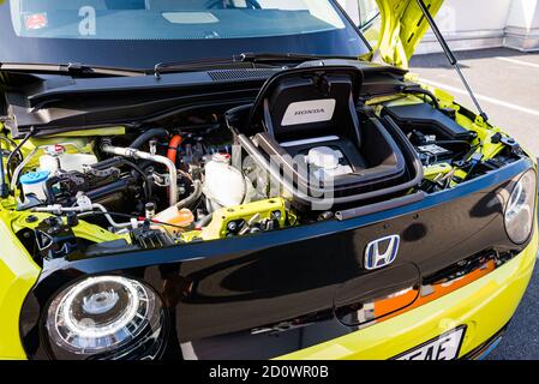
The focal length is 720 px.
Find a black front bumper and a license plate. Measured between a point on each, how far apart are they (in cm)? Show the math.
Black front bumper: pixel (291, 271), depth ≈ 135.2 cm
License plate: pixel (437, 347), depth ≈ 150.4 cm
Difference across the image ≈ 35.9 cm
Depth difference = 150.4 - 135.2 = 15.2 cm
Straight-line distance = √(difference across the image² + depth difference²) = √(35.9² + 15.2²) = 39.0 cm
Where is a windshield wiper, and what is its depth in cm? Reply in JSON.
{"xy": [240, 63], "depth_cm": 188.1}
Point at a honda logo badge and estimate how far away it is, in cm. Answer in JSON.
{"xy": [382, 252], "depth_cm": 142.7}
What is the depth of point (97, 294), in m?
1.277
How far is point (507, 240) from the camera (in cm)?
166.0
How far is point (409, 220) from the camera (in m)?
1.444
